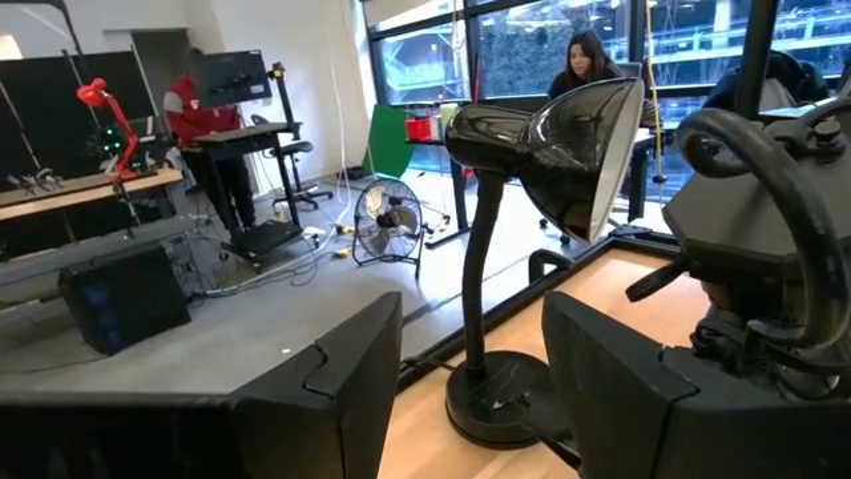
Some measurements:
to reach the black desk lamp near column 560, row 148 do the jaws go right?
Yes.
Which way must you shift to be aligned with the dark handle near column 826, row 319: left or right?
Right, judging by the image.
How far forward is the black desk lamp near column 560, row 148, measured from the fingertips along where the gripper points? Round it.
Something like 24 centimeters.
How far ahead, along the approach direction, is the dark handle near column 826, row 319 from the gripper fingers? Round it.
Approx. 4 centimeters.
